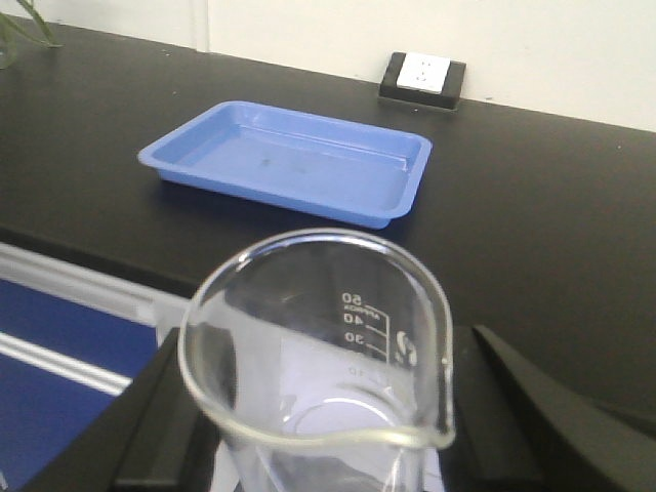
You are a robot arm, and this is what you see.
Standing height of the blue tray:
0.030m.
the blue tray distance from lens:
0.684m.
